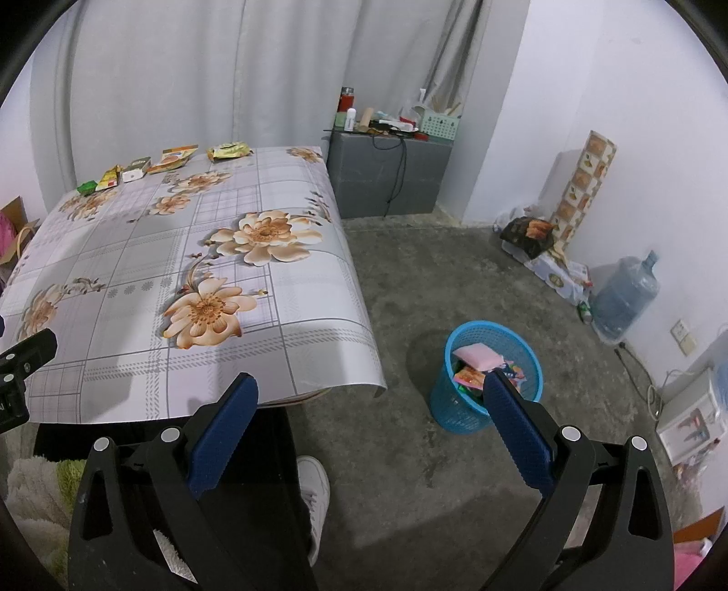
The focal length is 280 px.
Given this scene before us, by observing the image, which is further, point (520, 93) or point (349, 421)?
point (520, 93)

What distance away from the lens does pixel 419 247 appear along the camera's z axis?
3.997ft

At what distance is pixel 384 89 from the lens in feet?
3.641

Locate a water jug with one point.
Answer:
[626,298]

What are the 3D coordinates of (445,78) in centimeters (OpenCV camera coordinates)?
(41.3, -117.4, 111.9)

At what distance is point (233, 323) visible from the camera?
0.220 metres

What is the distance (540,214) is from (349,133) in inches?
47.51

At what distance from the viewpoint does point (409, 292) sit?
39.62 inches

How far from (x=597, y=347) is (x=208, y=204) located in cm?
146.4

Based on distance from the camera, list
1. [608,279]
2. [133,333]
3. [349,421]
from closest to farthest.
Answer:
[133,333] < [349,421] < [608,279]

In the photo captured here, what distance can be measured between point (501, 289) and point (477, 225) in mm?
525

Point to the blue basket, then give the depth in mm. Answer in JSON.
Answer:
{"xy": [455, 414], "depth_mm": 602}

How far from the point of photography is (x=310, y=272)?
0.909 ft

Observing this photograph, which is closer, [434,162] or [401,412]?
[401,412]

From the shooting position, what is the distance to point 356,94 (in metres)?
1.083

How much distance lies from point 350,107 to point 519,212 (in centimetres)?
107.7

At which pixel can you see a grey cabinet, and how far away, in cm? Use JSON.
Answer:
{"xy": [387, 177], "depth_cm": 119.5}

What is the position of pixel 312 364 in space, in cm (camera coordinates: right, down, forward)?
(-4.2, 5.0, 20.5)

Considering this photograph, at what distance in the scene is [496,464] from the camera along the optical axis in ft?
1.973

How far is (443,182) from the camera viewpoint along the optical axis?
1.430 metres
